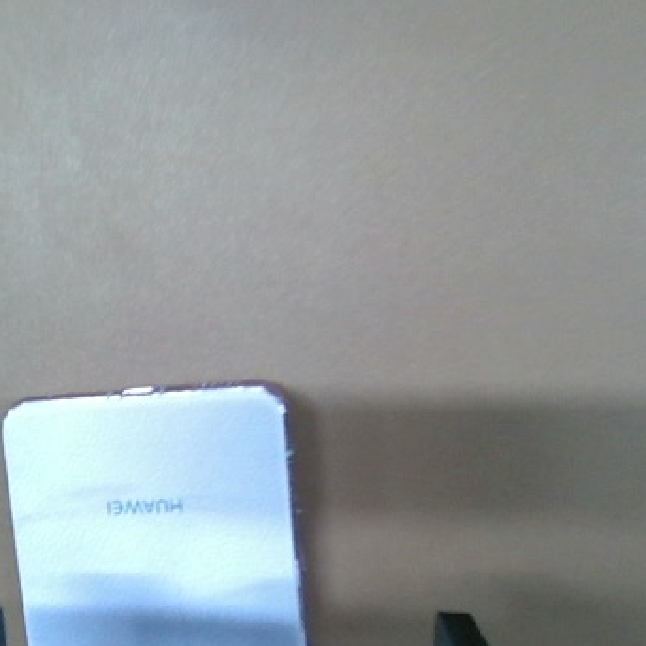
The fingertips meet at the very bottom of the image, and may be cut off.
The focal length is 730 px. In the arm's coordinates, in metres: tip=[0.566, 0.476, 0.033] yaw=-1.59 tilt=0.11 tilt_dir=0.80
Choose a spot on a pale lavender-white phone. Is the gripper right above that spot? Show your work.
Pale lavender-white phone: pixel (159, 543)
Going straight down, the gripper lands at: (237, 594)
Offset right in the image: about -0.020 m
Offset up in the image: about 0.014 m
Image right, in the arm's axes = (cos(yaw), sin(yaw)) = (cos(-1.59), sin(-1.59)) = (-0.019, -1.000)
Image up, in the arm's axes = (-sin(yaw), cos(yaw)) = (1.000, -0.019)
Move = offset right * image right + offset up * image up = -0.020 * (-0.019, -1.000) + 0.014 * (1.000, -0.019) = (0.014, 0.020) m
Target = tip + move = (0.566, 0.476) + (0.014, 0.020) = (0.580, 0.496) m
Distance to move = sqrt(0.014^2 + 0.020^2) = 0.024 m
Lined up (within 0.02 m)? 0.024 >= 0.02, so no
